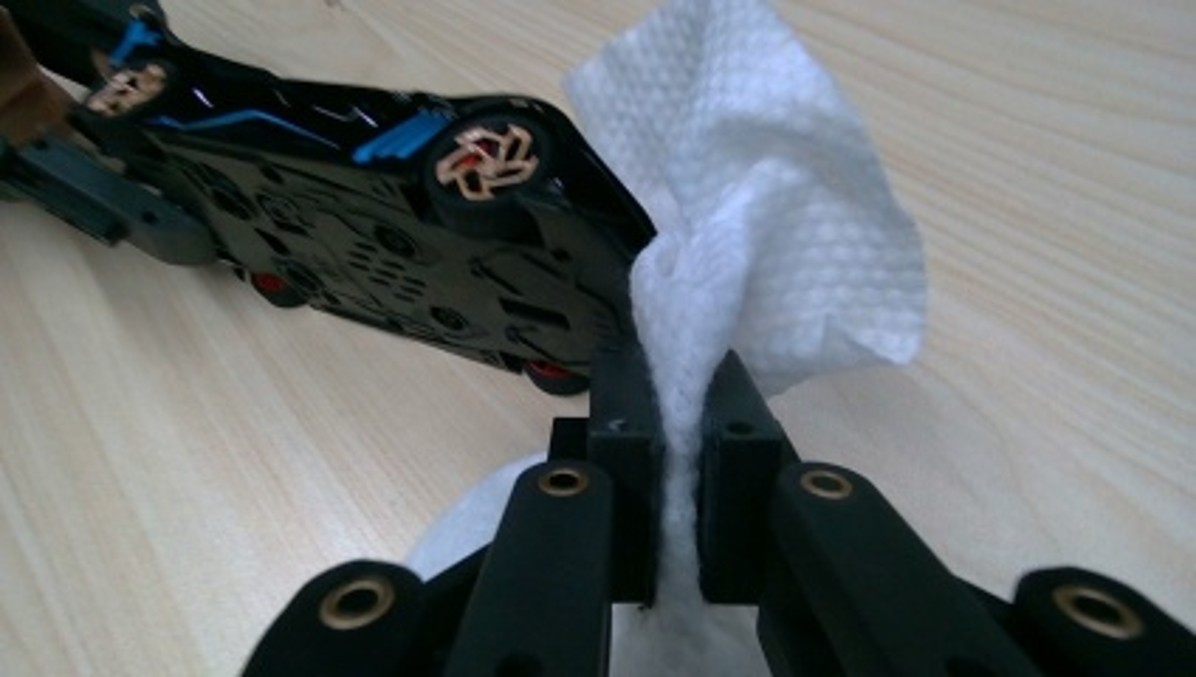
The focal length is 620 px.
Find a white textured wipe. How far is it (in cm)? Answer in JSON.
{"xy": [779, 275], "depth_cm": 10.1}
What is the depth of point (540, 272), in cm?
9.9
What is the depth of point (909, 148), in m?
0.179
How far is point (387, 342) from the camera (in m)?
0.164
